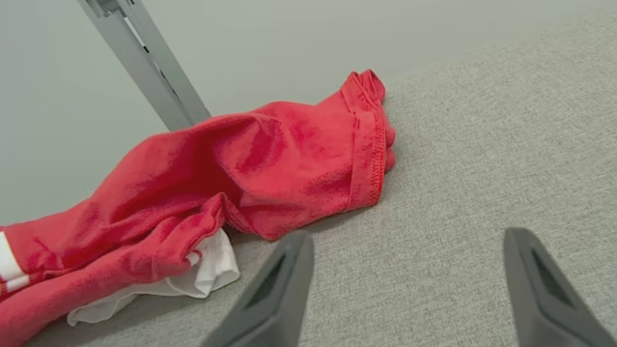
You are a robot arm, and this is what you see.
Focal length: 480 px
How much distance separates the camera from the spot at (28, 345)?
About 31.1 centimeters.

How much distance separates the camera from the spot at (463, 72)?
About 39.0 centimeters.

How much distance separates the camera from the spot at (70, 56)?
About 77.8 centimeters.

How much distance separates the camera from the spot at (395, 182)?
About 29.3 centimeters.

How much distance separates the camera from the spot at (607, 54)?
About 32.3 centimeters.

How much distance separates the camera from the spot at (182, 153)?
About 27.6 centimeters.

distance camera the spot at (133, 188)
About 27.7 centimeters.

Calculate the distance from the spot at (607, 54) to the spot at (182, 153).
About 29.9 centimeters.

